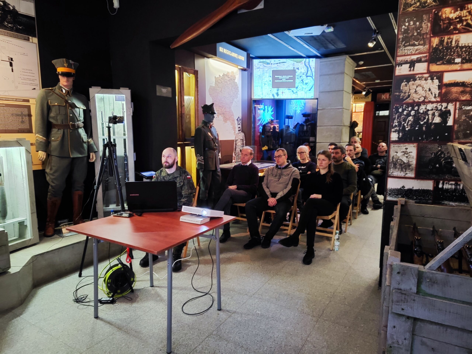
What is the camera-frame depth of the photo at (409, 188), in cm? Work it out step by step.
Edges: (386, 188), (432, 192)
Real span across the view: about 40.1 cm
Span in pixels = sqrt((432 - 386)^2 + (192 - 188)^2) = 46 px
Focal length: about 310 px
Depth = focal length * real span / span in pixels = 310 * 40.1 / 46 = 270.2 cm
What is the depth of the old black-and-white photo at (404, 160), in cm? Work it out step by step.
Edges: (402, 143), (402, 176)
Real span across the view: about 28.4 cm
Span in pixels = 176 - 143 = 33 px
Depth = focal length * real span / span in pixels = 310 * 28.4 / 33 = 266.8 cm
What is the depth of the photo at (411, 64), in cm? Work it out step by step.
Edges: (395, 66), (427, 63)
Real span across the view: about 26.7 cm
Span in pixels = sqrt((427 - 395)^2 + (66 - 63)^2) = 32 px
Depth = focal length * real span / span in pixels = 310 * 26.7 / 32 = 258.7 cm
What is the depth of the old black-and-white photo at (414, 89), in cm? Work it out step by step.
Edges: (393, 89), (440, 87)
Real span across the view: about 39.6 cm
Span in pixels = sqrt((440 - 393)^2 + (89 - 87)^2) = 47 px
Depth = focal length * real span / span in pixels = 310 * 39.6 / 47 = 261.2 cm
